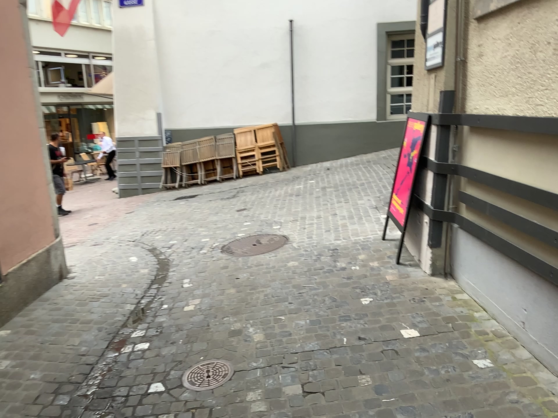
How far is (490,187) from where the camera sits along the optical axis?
2.75 metres

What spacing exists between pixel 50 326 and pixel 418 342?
2.51 metres

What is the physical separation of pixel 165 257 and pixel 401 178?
2.50m

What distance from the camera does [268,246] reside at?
4629 millimetres

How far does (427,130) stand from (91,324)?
2822 millimetres

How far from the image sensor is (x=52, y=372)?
2.77 m

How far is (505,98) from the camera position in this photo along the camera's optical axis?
8.38 ft

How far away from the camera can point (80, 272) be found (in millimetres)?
4457

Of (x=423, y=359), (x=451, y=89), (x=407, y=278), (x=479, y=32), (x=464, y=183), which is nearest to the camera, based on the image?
(x=423, y=359)

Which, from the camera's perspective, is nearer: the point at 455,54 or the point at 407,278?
the point at 455,54

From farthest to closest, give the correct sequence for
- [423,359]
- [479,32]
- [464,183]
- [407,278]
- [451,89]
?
[407,278]
[451,89]
[464,183]
[479,32]
[423,359]

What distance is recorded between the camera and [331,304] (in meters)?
3.26

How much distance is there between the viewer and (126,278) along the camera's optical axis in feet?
14.0

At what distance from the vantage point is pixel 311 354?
2.70 metres

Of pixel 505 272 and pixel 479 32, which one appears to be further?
pixel 479 32

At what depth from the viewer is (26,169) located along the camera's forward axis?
12.8 feet

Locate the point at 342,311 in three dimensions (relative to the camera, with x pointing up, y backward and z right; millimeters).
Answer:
(-695, -3152, 462)

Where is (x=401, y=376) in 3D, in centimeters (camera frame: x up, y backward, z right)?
(-87, -240, 66)

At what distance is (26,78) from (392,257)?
3.45 meters

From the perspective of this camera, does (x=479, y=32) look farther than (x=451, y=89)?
No

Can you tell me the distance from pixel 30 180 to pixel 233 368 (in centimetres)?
251

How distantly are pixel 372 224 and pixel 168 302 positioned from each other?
88.9 inches

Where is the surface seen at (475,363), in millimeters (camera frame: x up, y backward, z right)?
(-808, -2422, 1050)
